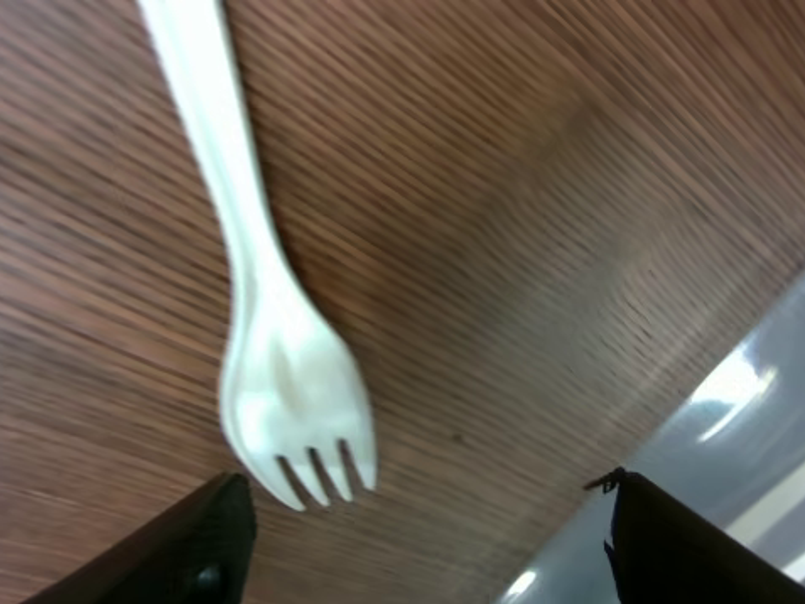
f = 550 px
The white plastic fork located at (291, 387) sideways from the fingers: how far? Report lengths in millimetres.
About 31 millimetres to the left.
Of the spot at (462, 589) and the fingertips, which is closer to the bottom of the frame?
The spot at (462, 589) is nearer the bottom of the frame than the fingertips.
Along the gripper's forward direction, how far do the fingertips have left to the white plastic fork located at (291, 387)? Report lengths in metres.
Looks like 0.029 metres.
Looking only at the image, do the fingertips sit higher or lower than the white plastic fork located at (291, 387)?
The fingertips are lower in the image.
